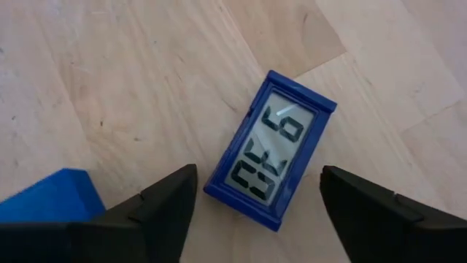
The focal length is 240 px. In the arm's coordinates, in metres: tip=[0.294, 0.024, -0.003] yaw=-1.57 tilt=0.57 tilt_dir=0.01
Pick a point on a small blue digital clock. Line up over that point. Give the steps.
Small blue digital clock: pixel (273, 158)
Spot straight below the gripper: (257, 172)
Gap right in the image ≈ 0.007 m
Gap up in the image ≈ 0.006 m
Image right, in the arm's axes = (cos(yaw), sin(yaw)) = (cos(-1.57), sin(-1.57)) = (0.001, -1.000)
Image up, in the arm's axes = (-sin(yaw), cos(yaw)) = (1.000, 0.001)
Move = gap right × image right + gap up × image up = 0.007 × (0.001, -1.000) + 0.006 × (1.000, 0.001) = (0.006, -0.007) m
Goal = tip + move = (0.294, 0.024) + (0.006, -0.007) = (0.300, 0.017) m
Distance to move = √(0.006² + (-0.007)²) = 0.009 m
Lined up before the move (within 0.02 m)? 0.009 < 0.02, so yes
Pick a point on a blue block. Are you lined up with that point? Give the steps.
Blue block: pixel (50, 197)
Spot straight below the gripper: (257, 172)
Gap right in the image ≈ -0.084 m
Gap up in the image ≈ -0.011 m
Image right, in the arm's axes = (cos(yaw), sin(yaw)) = (cos(-1.57), sin(-1.57)) = (0.001, -1.000)
Image up, in the arm's axes = (-sin(yaw), cos(yaw)) = (1.000, 0.001)
Move = gap right × image right + gap up × image up = -0.084 × (0.001, -1.000) + (-0.011) × (1.000, 0.001) = (-0.011, 0.084) m
Goal = tip + move = (0.294, 0.024) + (-0.011, 0.084) = (0.283, 0.108) m
Distance to move = √((-0.011)² + 0.084²) = 0.085 m
Lined up (within 0.02 m)? 0.085 ≥ 0.02, so no
